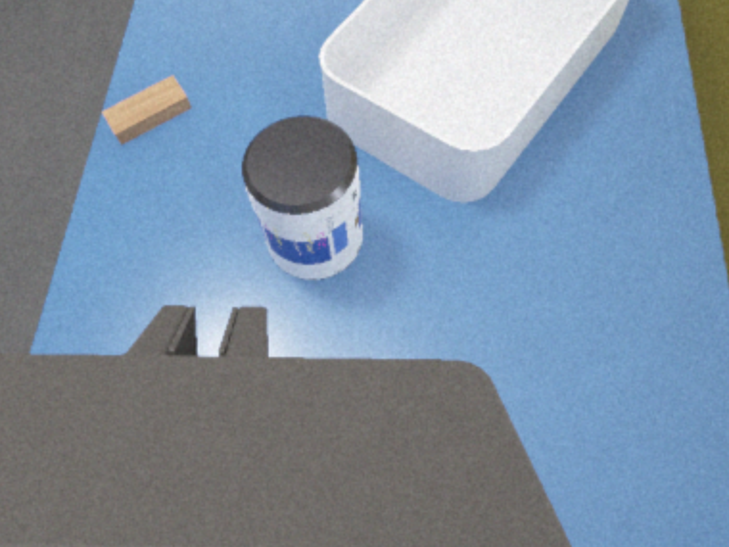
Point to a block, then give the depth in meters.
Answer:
[146,110], 0.542 meters

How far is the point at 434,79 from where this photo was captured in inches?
22.08

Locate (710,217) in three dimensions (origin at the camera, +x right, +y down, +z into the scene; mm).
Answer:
(255, -42, 504)

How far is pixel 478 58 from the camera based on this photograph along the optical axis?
0.57m

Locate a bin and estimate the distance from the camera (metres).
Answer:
[478, 41], 0.576 metres

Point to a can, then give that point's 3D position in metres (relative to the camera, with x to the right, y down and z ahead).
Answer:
(305,194), at (-0.036, -0.048, 0.395)

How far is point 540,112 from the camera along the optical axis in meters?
0.50

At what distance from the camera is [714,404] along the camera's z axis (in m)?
0.45

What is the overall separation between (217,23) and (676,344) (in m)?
0.47

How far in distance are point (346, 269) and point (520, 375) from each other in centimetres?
14.5

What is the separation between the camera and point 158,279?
496 millimetres

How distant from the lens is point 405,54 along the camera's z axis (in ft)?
1.88

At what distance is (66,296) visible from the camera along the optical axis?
1.613 feet

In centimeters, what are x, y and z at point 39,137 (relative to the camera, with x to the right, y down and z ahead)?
(-76.6, -32.1, 147.3)

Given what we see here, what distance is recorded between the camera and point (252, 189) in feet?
1.31
